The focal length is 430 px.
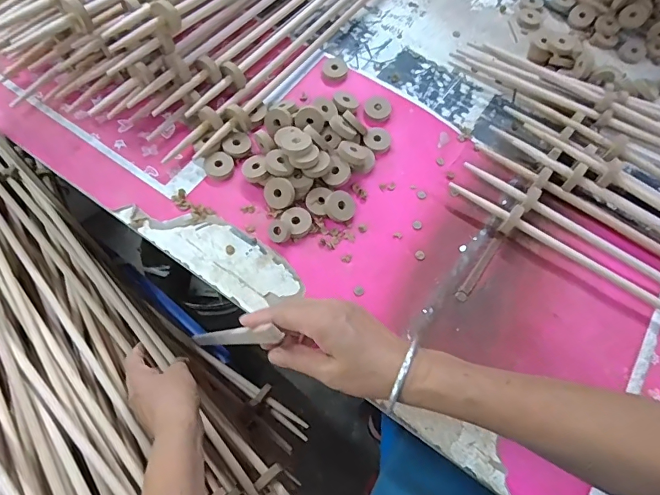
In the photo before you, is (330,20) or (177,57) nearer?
(177,57)

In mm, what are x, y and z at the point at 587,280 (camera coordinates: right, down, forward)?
(291, 38, 487)

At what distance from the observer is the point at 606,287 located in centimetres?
48.2

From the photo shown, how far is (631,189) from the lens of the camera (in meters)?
0.49

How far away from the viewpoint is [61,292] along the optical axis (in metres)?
0.58

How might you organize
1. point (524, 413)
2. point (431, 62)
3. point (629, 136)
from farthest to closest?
point (431, 62) > point (629, 136) > point (524, 413)

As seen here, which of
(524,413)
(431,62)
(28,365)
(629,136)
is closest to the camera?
(524,413)

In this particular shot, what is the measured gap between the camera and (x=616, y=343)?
458 mm

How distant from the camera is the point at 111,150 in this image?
0.52 metres

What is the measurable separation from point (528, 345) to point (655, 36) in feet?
1.73

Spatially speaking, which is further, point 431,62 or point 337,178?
point 431,62

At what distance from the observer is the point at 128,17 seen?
478 mm

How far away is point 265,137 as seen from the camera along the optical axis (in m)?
0.50

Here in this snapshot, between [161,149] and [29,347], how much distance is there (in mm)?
276

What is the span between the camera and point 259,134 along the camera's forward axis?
1.644ft

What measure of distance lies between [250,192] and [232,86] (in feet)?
0.50

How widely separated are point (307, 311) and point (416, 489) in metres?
0.26

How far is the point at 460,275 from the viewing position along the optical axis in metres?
0.48

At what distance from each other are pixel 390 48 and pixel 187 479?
58.9cm

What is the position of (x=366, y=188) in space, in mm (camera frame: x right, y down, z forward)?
(44, -72, 523)

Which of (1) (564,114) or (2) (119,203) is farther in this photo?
(1) (564,114)

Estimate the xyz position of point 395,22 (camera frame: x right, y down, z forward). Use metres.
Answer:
(0.099, -0.339, 0.650)

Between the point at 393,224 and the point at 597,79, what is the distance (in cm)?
36.2
